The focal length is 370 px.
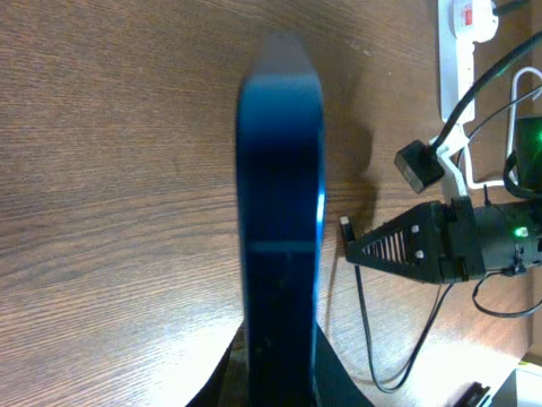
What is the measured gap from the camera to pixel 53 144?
195mm

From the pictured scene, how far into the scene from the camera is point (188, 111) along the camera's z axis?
0.24 m

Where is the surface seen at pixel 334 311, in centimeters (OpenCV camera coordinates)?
(6.1, 10.2, 34.6)

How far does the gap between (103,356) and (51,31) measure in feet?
0.59

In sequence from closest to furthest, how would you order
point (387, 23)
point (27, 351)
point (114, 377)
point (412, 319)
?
1. point (27, 351)
2. point (114, 377)
3. point (387, 23)
4. point (412, 319)

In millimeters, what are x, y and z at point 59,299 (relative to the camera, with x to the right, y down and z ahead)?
(-112, 51, 197)

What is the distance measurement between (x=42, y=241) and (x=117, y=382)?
0.09 meters

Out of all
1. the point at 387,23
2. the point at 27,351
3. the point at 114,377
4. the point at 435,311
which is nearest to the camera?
the point at 27,351

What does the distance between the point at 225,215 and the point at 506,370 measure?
0.73 m

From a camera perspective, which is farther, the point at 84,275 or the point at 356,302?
the point at 356,302

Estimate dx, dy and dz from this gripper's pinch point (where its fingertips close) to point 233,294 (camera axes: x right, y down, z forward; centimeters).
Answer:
(-3.0, 3.3, 17.4)

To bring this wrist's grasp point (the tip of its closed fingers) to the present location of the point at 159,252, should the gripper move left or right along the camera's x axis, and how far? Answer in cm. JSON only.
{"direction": "left", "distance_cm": 7.2}

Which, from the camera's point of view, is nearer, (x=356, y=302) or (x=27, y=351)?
(x=27, y=351)

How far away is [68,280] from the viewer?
0.20m

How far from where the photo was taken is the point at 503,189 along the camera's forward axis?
66.0 cm

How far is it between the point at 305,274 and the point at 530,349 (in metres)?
1.04

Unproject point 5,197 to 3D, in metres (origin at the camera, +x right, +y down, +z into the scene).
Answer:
(-0.129, -0.003, 0.181)

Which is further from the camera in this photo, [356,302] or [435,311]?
[435,311]

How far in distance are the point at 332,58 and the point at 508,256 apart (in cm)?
22.8

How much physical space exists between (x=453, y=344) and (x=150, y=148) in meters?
0.52

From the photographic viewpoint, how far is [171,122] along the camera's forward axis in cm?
23.7

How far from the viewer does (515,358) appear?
0.74m

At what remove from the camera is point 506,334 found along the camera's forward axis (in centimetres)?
69.6

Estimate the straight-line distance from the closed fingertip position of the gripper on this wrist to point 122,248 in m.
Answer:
0.15

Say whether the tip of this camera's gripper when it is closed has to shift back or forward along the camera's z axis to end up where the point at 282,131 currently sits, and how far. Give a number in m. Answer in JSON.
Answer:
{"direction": "back", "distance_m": 0.048}

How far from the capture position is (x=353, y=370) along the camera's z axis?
369mm

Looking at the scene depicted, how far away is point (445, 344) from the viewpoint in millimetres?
510
